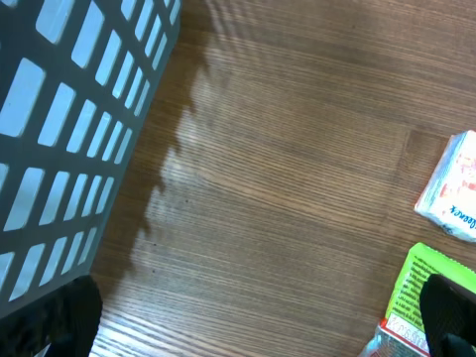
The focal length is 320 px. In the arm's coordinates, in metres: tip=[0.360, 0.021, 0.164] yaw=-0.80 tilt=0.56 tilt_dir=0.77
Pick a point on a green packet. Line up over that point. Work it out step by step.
Green packet: pixel (425, 262)
Spot straight below the gripper: (260, 240)
Gap right in the image ≈ 0.131 m
Gap up in the image ≈ -0.014 m
Image right, in the arm's axes = (cos(yaw), sin(yaw)) = (cos(-0.80), sin(-0.80)) = (0.697, -0.717)
Image up, in the arm's axes = (-sin(yaw), cos(yaw)) = (0.717, 0.697)
Move = gap right · image right + gap up · image up = 0.131 · (0.697, -0.717) + (-0.014) · (0.717, 0.697) = (0.081, -0.104) m
Target = tip + move = (0.360, 0.021) + (0.081, -0.104) = (0.441, -0.083) m
Distance to move = √(0.081² + (-0.104)²) = 0.132 m
Already lined up (within 0.02 m)? 0.132 ≥ 0.02, so no
